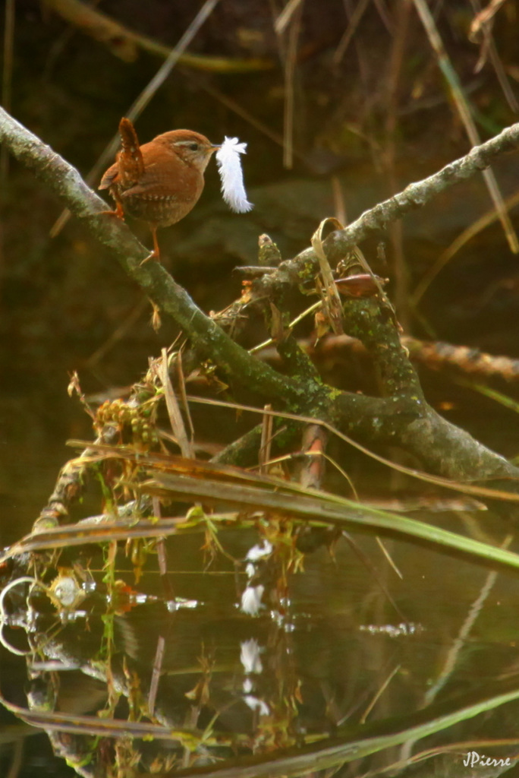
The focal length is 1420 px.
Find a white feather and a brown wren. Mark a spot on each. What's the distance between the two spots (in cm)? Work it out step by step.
White feather: pixel (232, 175), depth ≈ 75.9 cm
Brown wren: pixel (158, 177), depth ≈ 74.0 cm
Difference across the image ≈ 3.9 cm
Depth difference = 75.9 − 74.0 = 1.9 cm
Total distance = √(difference across the image² + depth difference²) = √(3.9² + 1.9²) = 4.3 cm
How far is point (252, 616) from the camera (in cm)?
69.0
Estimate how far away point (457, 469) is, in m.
0.738
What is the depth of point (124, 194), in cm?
73.0
